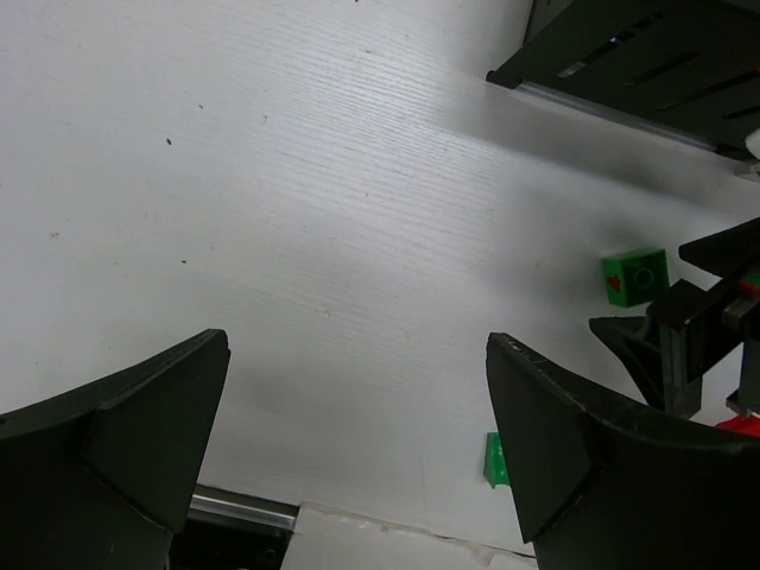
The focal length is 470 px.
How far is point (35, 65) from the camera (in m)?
0.265
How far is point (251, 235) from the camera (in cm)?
28.9
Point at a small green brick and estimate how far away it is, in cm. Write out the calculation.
Location: (637, 278)
Endpoints: (632, 251), (642, 303)
Apparent size = sqrt((642 - 632)^2 + (303 - 251)^2) = 53 px
Actual size ≈ 3.5 cm
Depth = focal length * actual size / apparent size = 470 * 3.5 / 53 = 31.0 cm
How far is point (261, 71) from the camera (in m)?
0.277
